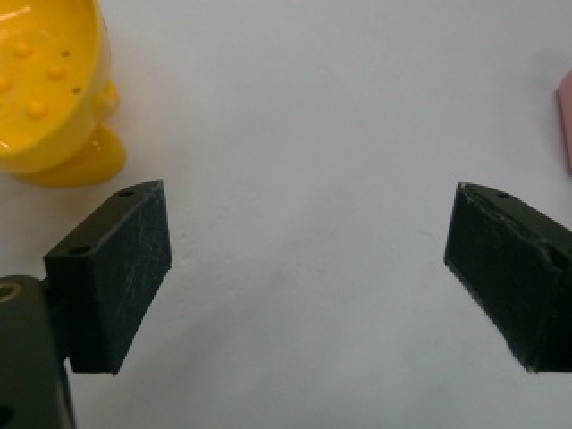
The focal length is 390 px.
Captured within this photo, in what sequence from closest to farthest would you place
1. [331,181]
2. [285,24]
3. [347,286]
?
[347,286] < [331,181] < [285,24]

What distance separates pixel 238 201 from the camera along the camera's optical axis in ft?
0.565

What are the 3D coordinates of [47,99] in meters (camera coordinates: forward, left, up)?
(0.158, 0.098, 0.047)

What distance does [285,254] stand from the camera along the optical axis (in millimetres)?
163

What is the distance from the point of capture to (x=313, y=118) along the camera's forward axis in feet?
0.659

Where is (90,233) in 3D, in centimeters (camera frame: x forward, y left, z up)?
(7.7, 3.9, -0.4)

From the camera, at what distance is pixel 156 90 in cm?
19.6

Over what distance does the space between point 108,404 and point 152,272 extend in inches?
2.58

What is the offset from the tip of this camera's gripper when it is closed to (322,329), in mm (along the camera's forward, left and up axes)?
(42, -10, -49)

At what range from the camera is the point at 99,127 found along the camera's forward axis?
0.158m

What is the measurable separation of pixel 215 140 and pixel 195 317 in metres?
0.084

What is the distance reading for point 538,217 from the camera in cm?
8.4

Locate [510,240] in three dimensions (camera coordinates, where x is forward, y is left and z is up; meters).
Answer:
(0.081, -0.047, -0.005)

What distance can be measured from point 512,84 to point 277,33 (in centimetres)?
14.5

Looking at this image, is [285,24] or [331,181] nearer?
[331,181]

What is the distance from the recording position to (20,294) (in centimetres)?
6.8

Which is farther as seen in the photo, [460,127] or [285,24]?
[285,24]

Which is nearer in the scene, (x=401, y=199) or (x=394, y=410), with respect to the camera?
(x=394, y=410)

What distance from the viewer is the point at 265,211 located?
6.75 inches

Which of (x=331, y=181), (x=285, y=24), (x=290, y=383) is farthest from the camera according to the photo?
(x=285, y=24)

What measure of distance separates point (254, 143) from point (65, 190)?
0.086 metres

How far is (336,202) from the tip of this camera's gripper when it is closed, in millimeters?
73

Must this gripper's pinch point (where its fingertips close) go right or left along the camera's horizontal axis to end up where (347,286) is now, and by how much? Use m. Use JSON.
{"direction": "right", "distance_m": 0.021}

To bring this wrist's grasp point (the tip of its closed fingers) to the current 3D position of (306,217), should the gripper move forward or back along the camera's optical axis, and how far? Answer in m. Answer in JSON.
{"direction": "forward", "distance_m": 0.065}

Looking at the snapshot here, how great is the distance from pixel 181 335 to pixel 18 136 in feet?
0.323

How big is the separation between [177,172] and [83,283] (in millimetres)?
109

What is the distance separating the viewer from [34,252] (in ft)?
0.490
